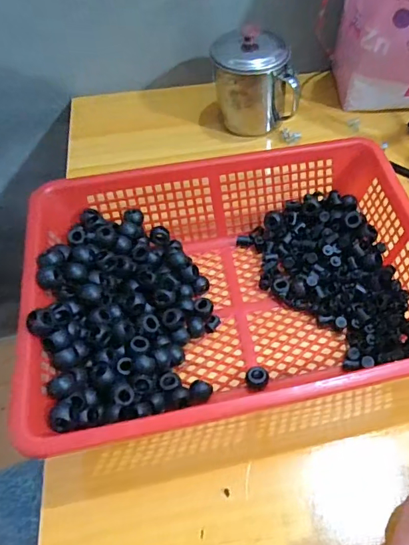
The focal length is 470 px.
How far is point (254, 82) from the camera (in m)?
0.484
